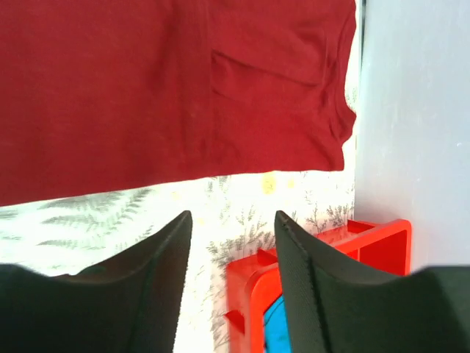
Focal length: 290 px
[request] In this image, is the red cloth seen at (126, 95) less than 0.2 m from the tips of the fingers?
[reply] yes
